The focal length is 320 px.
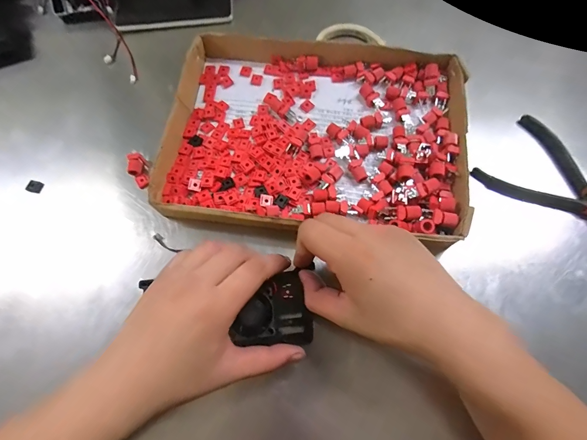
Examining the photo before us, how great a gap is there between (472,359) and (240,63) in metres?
0.395

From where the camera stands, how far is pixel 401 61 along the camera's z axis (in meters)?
0.379

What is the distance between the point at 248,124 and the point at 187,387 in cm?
28.2

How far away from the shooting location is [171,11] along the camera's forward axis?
472 mm

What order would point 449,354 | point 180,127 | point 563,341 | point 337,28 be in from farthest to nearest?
1. point 337,28
2. point 180,127
3. point 563,341
4. point 449,354

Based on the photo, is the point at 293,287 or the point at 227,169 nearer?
the point at 293,287

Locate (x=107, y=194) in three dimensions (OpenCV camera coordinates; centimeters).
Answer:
(-26.2, -3.7, 44.7)

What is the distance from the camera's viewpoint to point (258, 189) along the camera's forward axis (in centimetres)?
34.3

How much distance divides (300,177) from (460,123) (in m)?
0.184

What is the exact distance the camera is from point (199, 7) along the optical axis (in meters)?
0.474

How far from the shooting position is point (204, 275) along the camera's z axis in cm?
24.1

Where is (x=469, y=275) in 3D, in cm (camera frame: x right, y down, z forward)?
(17.9, 5.6, 32.1)

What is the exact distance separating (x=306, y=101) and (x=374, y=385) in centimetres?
33.7

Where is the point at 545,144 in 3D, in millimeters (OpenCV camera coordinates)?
(286, -85, 358)

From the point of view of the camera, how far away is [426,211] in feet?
1.014

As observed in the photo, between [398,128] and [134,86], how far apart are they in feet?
1.149

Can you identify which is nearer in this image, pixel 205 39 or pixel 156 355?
pixel 156 355

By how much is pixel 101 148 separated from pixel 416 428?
49.9 cm

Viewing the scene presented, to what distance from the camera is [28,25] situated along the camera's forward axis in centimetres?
46.3

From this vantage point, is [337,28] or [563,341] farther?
[337,28]

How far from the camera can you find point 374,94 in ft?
1.219

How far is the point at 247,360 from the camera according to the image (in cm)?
25.0

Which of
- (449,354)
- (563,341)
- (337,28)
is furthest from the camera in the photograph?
(337,28)
